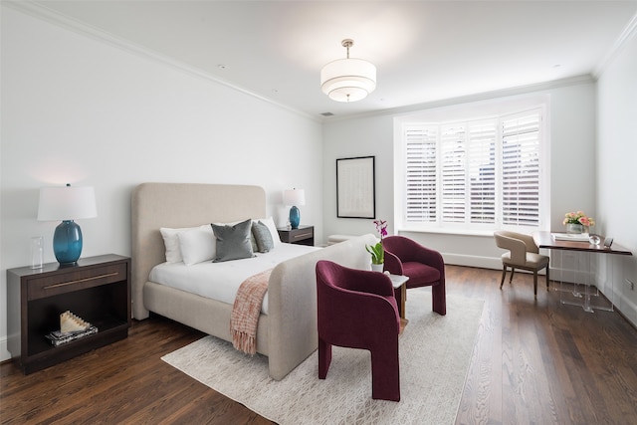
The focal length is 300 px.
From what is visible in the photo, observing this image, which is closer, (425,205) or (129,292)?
(129,292)

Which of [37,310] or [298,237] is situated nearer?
[37,310]

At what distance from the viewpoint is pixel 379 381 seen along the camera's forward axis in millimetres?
1877

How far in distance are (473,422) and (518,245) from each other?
9.10 feet

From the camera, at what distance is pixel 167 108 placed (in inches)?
139

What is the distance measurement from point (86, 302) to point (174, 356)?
1.10m

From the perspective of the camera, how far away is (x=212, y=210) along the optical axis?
3.83 metres

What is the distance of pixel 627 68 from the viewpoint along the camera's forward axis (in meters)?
3.04

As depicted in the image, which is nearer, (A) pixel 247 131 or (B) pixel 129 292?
(B) pixel 129 292

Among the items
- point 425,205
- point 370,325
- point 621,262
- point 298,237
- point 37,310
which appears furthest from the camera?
point 425,205

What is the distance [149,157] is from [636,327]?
201 inches

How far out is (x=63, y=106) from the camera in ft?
8.85

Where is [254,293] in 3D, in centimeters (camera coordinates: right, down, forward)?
(-48, 60, 228)

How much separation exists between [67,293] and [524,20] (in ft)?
15.4

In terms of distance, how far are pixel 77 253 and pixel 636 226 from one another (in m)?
5.01

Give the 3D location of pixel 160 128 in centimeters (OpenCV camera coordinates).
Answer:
(-179, -95, 346)

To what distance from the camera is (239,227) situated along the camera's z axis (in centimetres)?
341

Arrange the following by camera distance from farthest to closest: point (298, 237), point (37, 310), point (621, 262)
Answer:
point (298, 237) > point (621, 262) > point (37, 310)

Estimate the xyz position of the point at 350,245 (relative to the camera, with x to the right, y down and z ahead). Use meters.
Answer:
(0.32, 0.33, 3.06)

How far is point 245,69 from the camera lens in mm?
3756

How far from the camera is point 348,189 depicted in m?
6.09

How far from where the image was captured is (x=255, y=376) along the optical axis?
215 centimetres

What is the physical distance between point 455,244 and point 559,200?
1.64 metres
